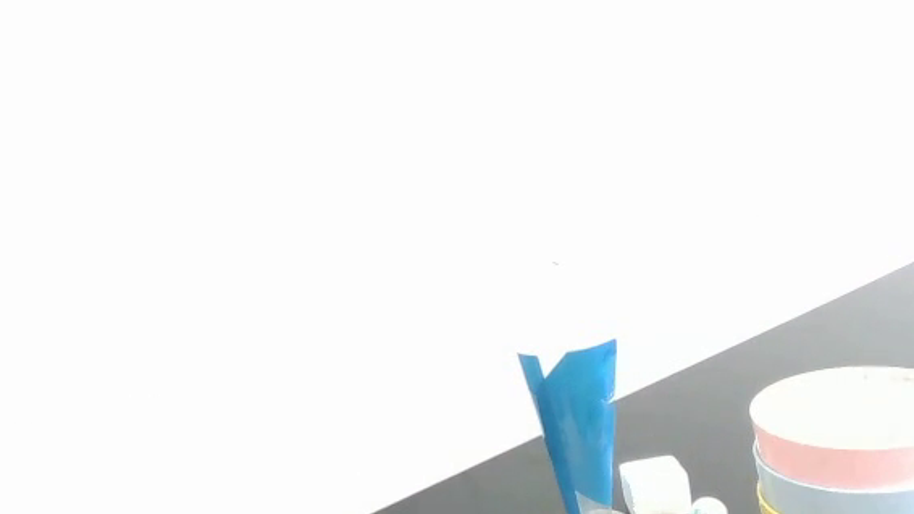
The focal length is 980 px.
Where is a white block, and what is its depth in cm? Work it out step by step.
Pixel: (658, 492)
Edge pixels: (623, 494), (688, 483)
Size in pixels = sqrt((688 - 623)^2 + (494 - 483)^2) = 66 px
Real size: about 4.1 cm
Depth = focal length * real size / size in pixels = 980 * 4.1 / 66 = 60.9 cm
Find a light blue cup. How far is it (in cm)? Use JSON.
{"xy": [884, 509], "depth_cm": 35.7}
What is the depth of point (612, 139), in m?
0.81
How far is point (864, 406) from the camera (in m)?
0.38
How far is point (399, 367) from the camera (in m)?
0.72
